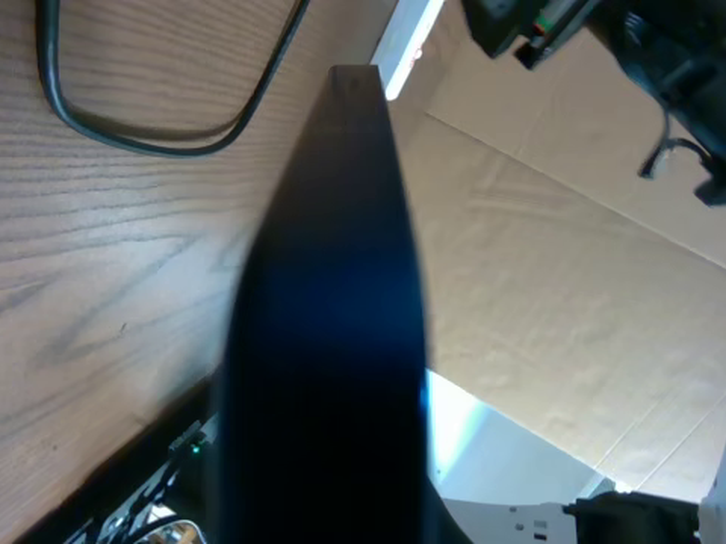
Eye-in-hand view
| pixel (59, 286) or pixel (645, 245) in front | pixel (59, 286) |
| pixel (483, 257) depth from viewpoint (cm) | 85.9 |
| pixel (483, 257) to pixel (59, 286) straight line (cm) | 73.8 |
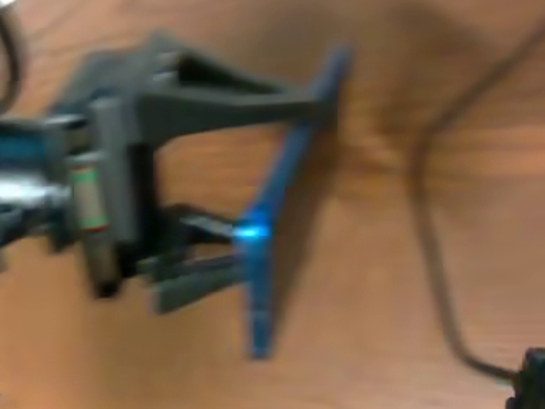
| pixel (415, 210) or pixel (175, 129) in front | pixel (175, 129) |
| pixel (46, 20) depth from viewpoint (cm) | 66.2 |
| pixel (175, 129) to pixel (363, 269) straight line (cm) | 20.6 |
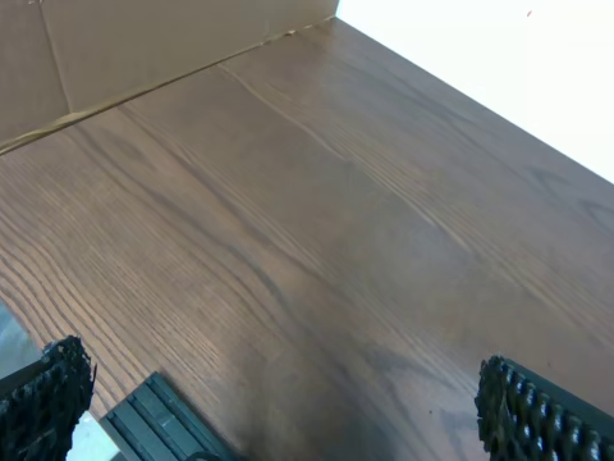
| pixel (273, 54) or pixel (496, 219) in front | pixel (496, 219) |
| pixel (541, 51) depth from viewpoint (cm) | 69.6 |
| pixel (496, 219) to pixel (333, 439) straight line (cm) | 39.8 |
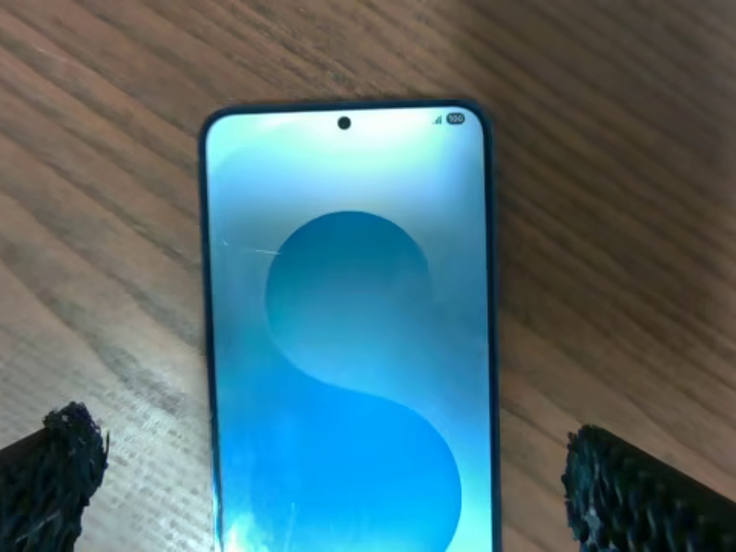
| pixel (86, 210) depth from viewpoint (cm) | 12.8 |
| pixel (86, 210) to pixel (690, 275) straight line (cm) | 16.7 |
